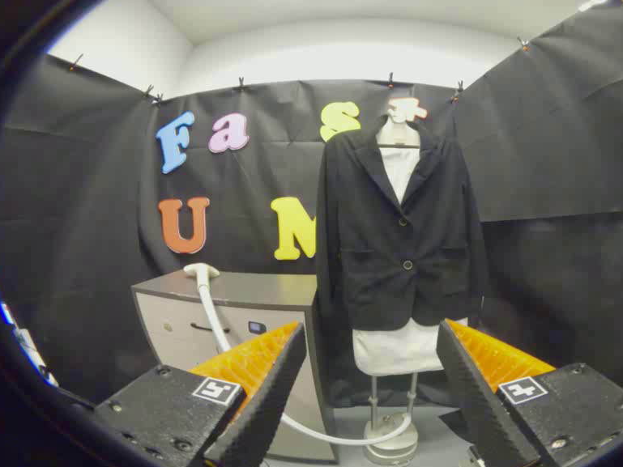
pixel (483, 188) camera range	83.9 cm
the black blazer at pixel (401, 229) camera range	65.2 cm
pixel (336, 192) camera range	69.1 cm
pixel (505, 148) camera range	70.0 cm
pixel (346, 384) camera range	116.5 cm
